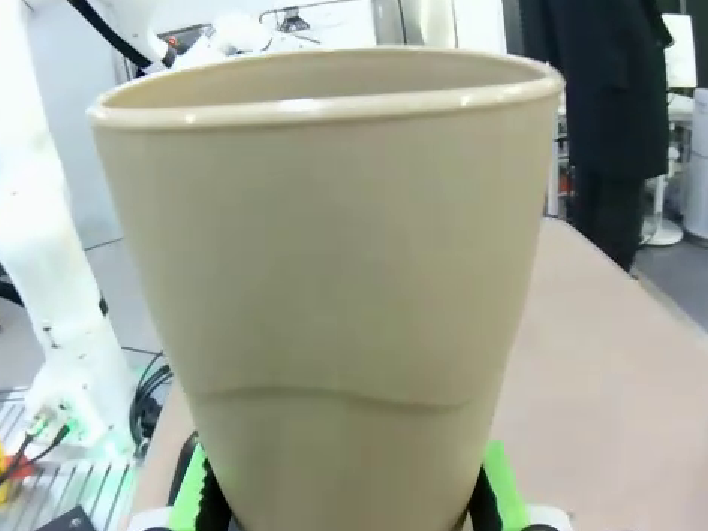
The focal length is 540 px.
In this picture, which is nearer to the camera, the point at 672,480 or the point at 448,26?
the point at 672,480

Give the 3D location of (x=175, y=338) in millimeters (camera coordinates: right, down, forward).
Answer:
(-26, 11, 77)

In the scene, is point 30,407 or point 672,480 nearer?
point 672,480

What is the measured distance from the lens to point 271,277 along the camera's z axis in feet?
0.207

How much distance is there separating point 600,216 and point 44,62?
12.247 feet

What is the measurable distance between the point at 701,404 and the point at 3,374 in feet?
9.532

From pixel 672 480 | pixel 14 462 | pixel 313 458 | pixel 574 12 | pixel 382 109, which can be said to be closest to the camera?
pixel 382 109

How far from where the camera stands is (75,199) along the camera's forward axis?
3.761 meters

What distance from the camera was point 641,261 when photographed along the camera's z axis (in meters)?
2.522

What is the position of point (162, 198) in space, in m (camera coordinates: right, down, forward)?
(-0.022, -0.008, 0.061)

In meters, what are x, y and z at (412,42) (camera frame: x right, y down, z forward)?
(0.425, -1.629, 3.728)

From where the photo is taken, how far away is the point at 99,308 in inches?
27.42

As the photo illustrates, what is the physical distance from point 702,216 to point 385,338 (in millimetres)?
3162

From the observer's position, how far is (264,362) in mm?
72

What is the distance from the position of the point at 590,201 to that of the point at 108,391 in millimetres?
2001

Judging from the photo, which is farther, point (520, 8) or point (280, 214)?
point (520, 8)

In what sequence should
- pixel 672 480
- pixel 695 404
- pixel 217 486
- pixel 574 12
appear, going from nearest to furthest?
pixel 217 486 → pixel 672 480 → pixel 695 404 → pixel 574 12

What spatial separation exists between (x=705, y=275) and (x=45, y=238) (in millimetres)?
2724

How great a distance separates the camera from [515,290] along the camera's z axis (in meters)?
0.078

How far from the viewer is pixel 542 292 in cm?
66.1

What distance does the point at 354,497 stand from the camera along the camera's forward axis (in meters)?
0.088

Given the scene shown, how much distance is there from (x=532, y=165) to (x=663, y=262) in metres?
2.879

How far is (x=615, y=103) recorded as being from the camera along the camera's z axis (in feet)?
5.930
